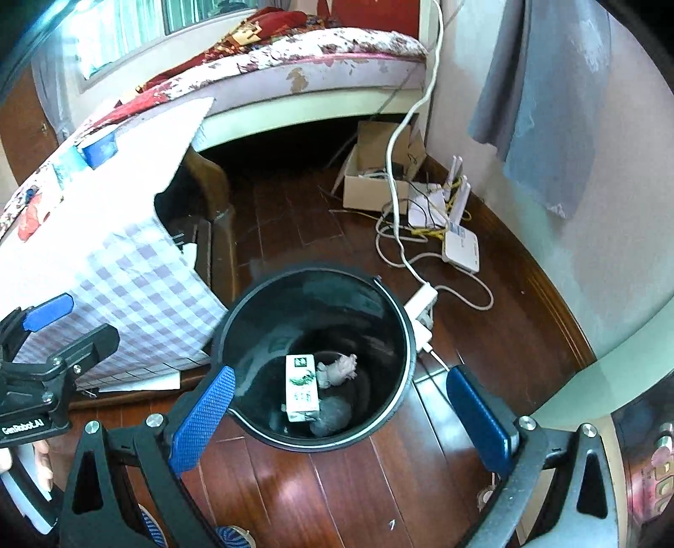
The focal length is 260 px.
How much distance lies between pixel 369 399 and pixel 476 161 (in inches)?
29.04

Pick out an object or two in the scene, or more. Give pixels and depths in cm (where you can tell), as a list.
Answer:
- cardboard box (375, 177)
- bin (396, 312): 30.1 cm
- bed (319, 68)

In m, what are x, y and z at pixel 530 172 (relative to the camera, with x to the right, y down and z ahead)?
(0.334, -0.207, 0.324)

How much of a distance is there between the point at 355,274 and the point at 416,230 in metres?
0.427

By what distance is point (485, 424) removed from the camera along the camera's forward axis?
69 mm

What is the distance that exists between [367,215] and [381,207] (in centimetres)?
5.1

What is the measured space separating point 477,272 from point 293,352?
505mm

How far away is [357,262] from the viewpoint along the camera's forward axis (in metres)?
0.669

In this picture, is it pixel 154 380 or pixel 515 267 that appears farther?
pixel 515 267

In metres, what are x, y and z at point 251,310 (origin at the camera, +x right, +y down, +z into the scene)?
(-0.121, 0.027, 0.340)

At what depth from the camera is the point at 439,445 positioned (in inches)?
16.18

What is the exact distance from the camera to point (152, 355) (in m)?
0.295

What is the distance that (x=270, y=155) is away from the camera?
2.919 feet

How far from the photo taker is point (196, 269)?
566 millimetres

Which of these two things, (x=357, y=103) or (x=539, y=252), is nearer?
(x=539, y=252)

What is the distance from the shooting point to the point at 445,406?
45.1 cm

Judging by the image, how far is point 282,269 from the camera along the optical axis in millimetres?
347

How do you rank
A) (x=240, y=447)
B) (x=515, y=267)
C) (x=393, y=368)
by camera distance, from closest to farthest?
(x=393, y=368), (x=240, y=447), (x=515, y=267)
